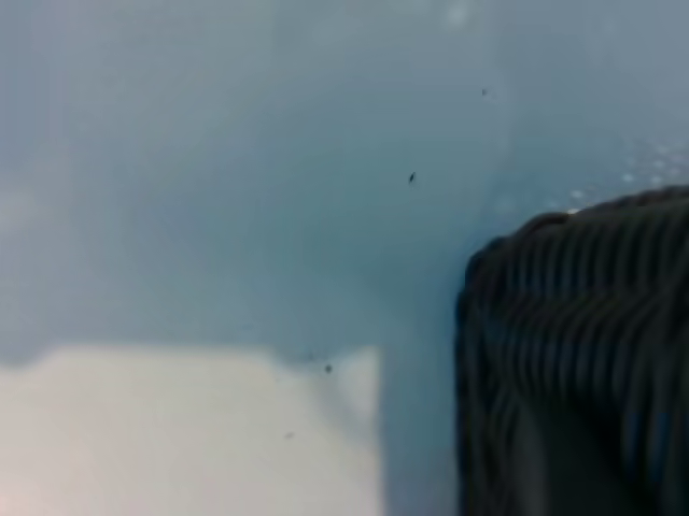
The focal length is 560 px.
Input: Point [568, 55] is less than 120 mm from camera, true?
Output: no
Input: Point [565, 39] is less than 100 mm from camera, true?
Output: no
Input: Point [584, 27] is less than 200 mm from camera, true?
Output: yes
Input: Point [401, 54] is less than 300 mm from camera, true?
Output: yes
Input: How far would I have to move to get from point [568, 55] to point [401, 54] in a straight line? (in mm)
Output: 61 mm
